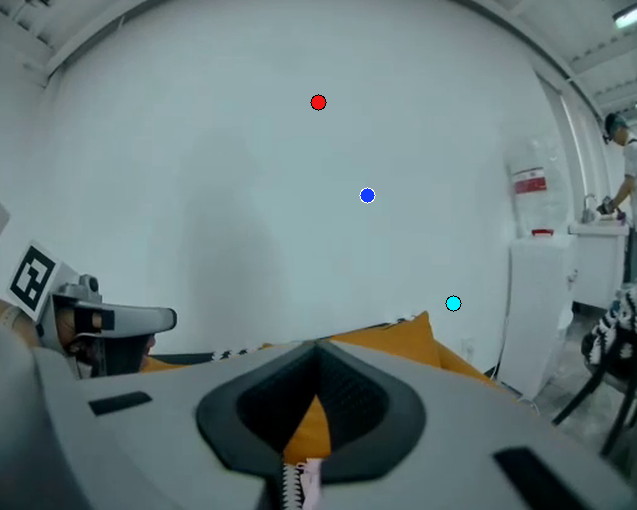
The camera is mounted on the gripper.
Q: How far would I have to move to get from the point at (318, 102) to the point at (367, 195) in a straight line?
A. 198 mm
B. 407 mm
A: B
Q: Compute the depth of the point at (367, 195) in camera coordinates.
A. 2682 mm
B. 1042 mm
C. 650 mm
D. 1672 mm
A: C
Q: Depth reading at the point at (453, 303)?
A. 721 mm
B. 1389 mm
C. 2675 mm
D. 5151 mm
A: A
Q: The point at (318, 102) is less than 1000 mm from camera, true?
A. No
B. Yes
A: B
